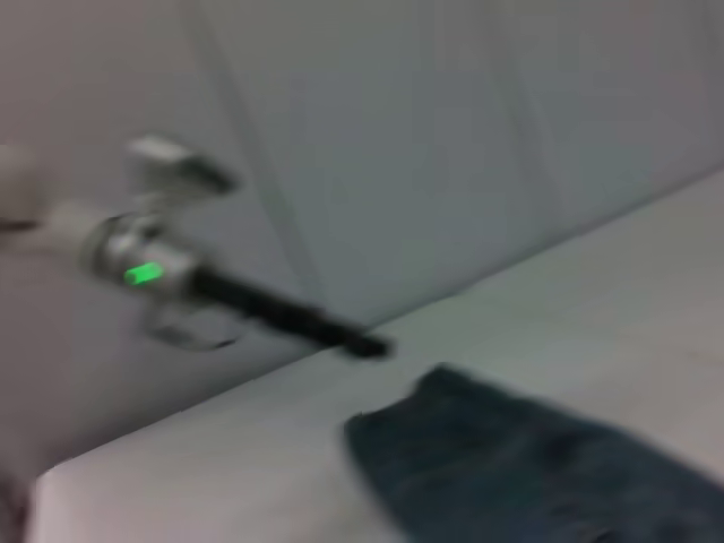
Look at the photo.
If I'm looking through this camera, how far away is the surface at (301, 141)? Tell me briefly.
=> 83.8 cm, roughly.
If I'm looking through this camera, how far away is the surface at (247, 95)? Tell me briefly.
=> 80.9 cm, roughly.
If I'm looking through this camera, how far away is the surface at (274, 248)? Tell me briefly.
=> 85.1 cm, roughly.
